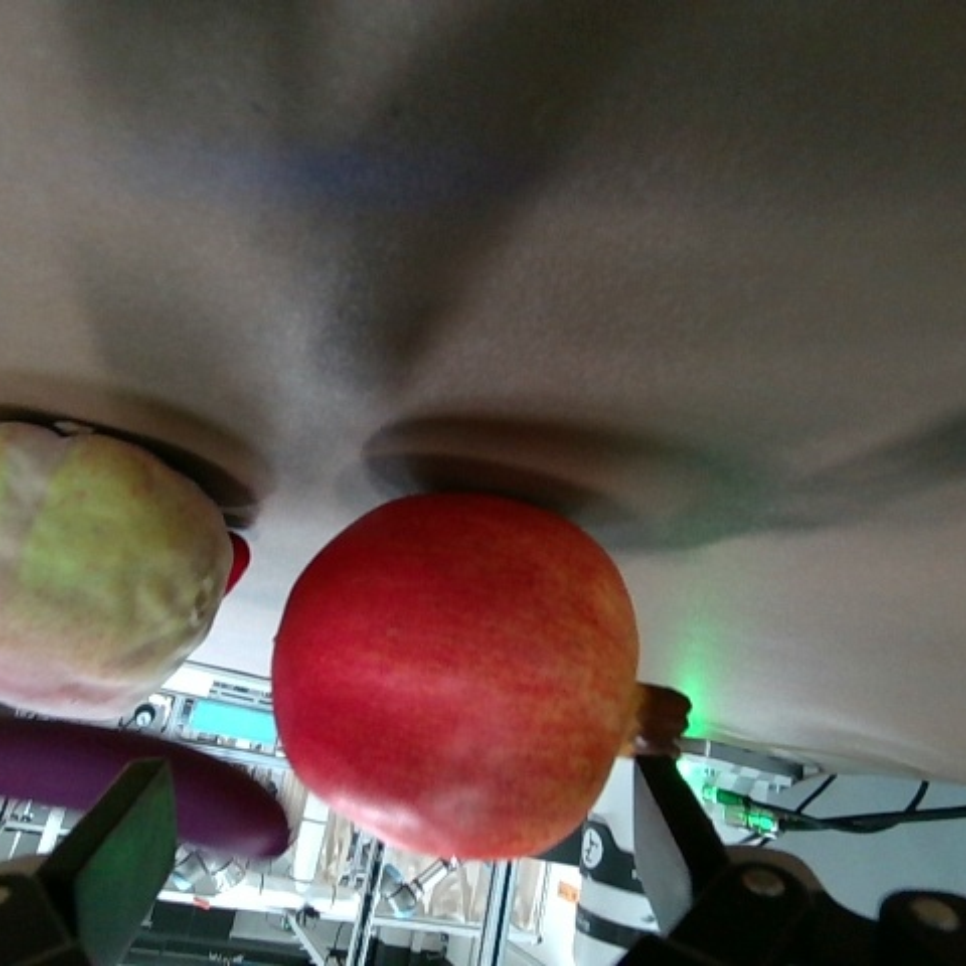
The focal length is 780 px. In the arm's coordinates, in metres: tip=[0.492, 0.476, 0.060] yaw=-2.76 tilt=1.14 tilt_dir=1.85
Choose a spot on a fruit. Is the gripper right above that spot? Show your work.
Fruit: pixel (457, 695)
Spot straight below the gripper: (464, 497)
Error right in the picture ~ 0.007 m
Error up in the picture ~ 0.029 m (as if seen from straight overhead; perspective puts the point's pixel below the landing spot)
Picture right, in the arm's axes = (cos(yaw), sin(yaw)) = (cos(-2.76), sin(-2.76)) = (-0.928, -0.372)
Picture up, in the arm's axes = (-sin(yaw), cos(yaw)) = (0.372, -0.928)
Move = error right * picture right + error up * picture up = 0.007 * (-0.928, -0.372) + 0.029 * (0.372, -0.928) = (0.004, -0.030) m
Target = tip + move = (0.492, 0.476) + (0.004, -0.030) = (0.496, 0.446) m
Distance to move = sqrt(0.004**2 + (-0.030)**2) = 0.030 m
Lined up (within 0.02 m)? 0.030 >= 0.02, so no
